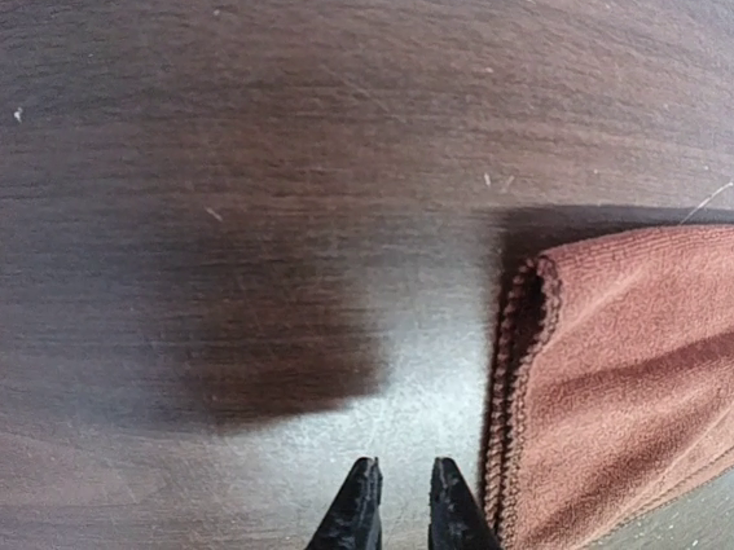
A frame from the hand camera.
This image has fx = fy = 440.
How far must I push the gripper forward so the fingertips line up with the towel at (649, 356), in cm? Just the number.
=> 4.8
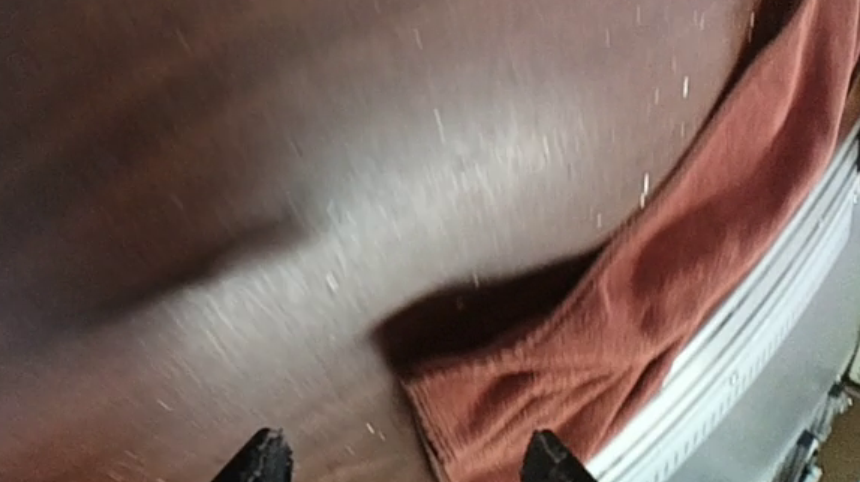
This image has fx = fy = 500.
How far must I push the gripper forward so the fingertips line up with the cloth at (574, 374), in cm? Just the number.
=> 7.9
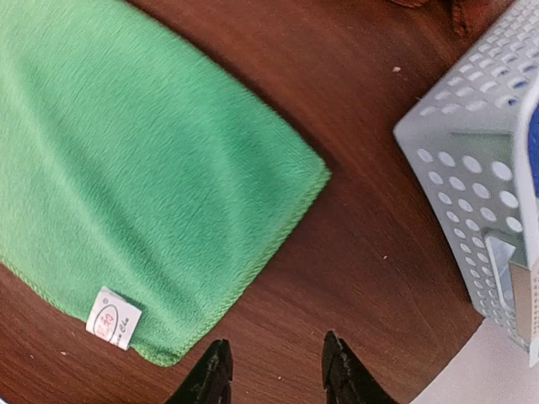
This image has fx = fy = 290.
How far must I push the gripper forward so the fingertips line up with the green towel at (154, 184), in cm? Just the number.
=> 5.5
